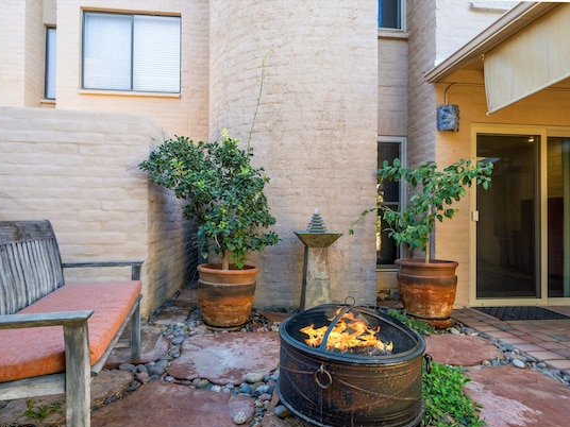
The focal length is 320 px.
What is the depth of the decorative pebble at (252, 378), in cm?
209.4
